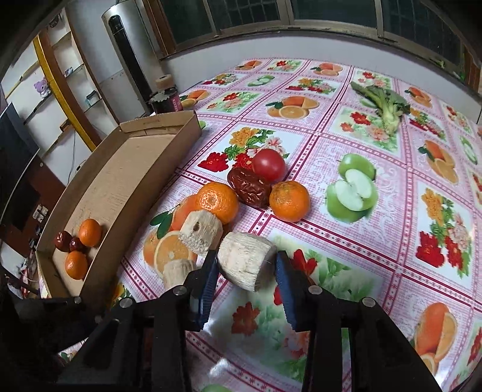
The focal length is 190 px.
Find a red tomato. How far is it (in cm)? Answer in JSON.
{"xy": [268, 163], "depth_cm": 15.9}
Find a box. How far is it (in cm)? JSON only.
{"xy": [123, 177], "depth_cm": 23.3}
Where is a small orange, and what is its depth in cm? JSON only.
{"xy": [89, 230], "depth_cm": 15.6}
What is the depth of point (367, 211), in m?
0.14
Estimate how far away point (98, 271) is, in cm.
12.7
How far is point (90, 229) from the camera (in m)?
0.16
